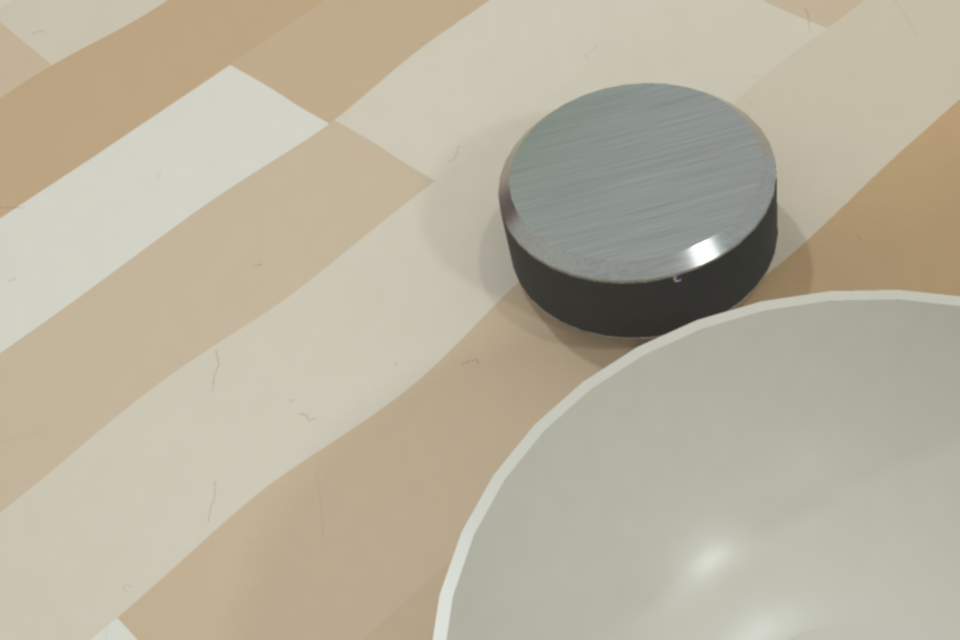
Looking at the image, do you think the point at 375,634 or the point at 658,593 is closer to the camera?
the point at 658,593

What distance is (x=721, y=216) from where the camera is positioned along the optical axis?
41.7 centimetres

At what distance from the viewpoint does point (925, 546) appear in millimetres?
364

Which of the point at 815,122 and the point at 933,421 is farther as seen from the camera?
the point at 815,122

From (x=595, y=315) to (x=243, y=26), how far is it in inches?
8.99

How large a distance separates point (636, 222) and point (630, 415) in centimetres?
8.4

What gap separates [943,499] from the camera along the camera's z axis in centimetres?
36.2

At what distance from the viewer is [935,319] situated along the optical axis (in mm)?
346

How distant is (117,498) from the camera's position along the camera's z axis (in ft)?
1.418

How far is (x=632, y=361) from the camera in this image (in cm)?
34.7

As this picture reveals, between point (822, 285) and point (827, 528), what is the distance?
0.314 feet

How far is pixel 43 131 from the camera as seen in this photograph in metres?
0.554

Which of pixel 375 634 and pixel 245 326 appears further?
pixel 245 326

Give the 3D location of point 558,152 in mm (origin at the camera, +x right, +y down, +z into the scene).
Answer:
(24, -52, 446)

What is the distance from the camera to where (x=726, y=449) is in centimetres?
36.8

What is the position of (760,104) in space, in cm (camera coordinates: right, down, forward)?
(9.7, -7.5, 49.5)

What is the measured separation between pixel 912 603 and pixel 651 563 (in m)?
0.066
